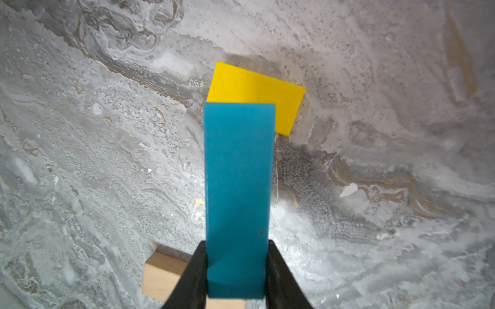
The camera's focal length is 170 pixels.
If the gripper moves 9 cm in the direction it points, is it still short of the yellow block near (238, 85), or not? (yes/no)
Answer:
No.
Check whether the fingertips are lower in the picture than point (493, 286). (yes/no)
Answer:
No.
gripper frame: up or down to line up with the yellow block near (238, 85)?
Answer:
Up.
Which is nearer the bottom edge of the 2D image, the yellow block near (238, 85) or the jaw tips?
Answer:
The jaw tips.
